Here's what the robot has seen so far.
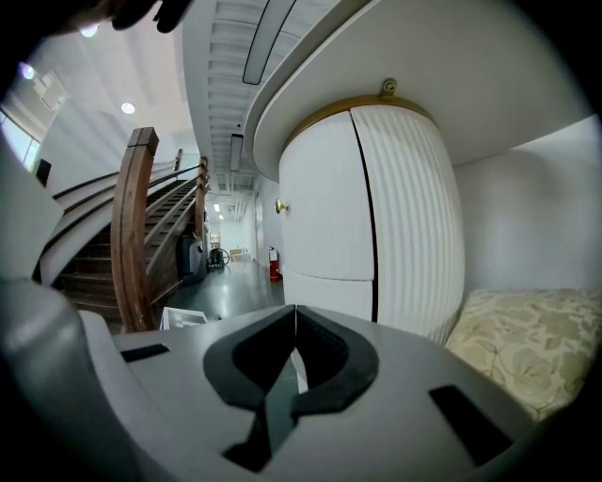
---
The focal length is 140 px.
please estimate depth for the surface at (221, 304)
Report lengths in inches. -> In this image, the depth of the surface at (221, 304) is roughly 44.5 inches.
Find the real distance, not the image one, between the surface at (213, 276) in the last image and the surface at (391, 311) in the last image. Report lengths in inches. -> The surface at (213, 276) in the last image and the surface at (391, 311) in the last image are 105.2 inches apart.
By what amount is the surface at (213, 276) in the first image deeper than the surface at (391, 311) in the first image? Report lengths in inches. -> From the camera, the surface at (213, 276) in the first image is more distant than the surface at (391, 311) in the first image by 80.9 inches.
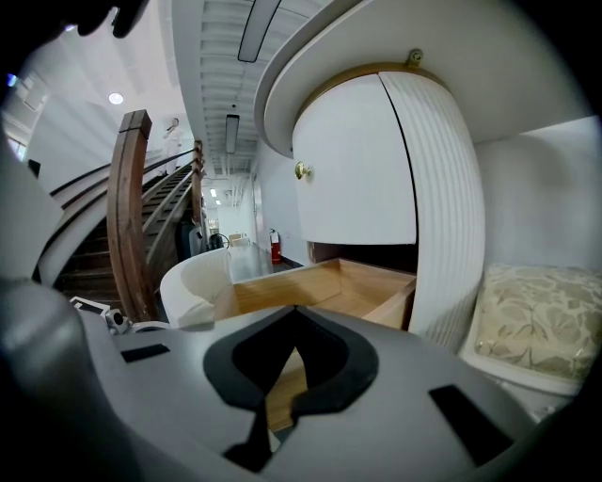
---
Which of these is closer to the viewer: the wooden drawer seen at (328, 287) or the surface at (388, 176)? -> Between the wooden drawer seen at (328, 287) and the surface at (388, 176), the one that comes first in depth is the surface at (388, 176).
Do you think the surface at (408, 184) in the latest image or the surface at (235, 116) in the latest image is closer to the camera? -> Depth-wise, of the surface at (408, 184) in the latest image and the surface at (235, 116) in the latest image, the nearer is the surface at (408, 184) in the latest image.
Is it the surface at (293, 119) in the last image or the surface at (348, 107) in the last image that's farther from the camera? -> Between the surface at (293, 119) in the last image and the surface at (348, 107) in the last image, the one lying at greater depth is the surface at (293, 119) in the last image.
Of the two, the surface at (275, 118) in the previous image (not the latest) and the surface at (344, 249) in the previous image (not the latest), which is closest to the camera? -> For the surface at (275, 118) in the previous image (not the latest) versus the surface at (344, 249) in the previous image (not the latest), closer to the camera is the surface at (344, 249) in the previous image (not the latest).
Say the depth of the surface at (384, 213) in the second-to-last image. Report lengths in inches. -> As far as I can tell, the surface at (384, 213) in the second-to-last image is 5.6 inches from the camera.
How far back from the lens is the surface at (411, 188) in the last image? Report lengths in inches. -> The z-distance from the camera to the surface at (411, 188) in the last image is 4.8 inches.
